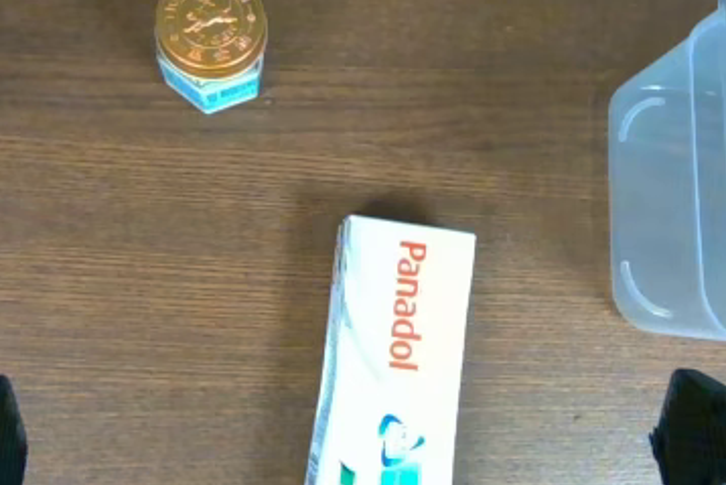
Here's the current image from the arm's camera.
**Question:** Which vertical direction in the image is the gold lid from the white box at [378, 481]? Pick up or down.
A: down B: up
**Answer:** B

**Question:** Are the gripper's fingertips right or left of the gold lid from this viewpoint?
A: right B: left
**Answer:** A

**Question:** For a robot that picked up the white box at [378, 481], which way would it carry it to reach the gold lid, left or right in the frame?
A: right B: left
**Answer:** B

